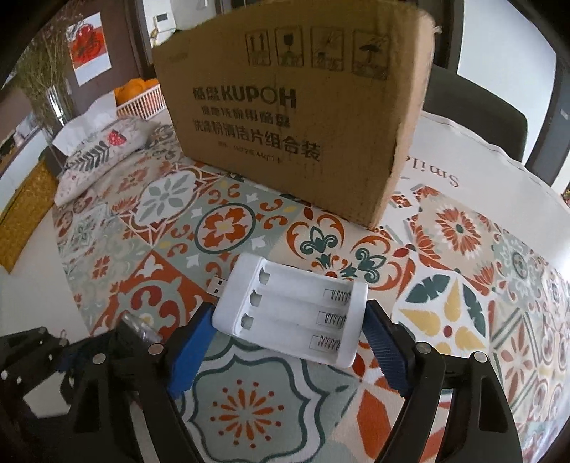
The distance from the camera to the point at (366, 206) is 13.9cm.
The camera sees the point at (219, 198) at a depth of 19.0cm.
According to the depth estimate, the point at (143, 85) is 33.7cm from the camera.
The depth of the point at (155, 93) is 36.0cm.
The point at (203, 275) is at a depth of 14.6cm.
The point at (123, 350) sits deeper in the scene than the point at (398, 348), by 2.8cm.
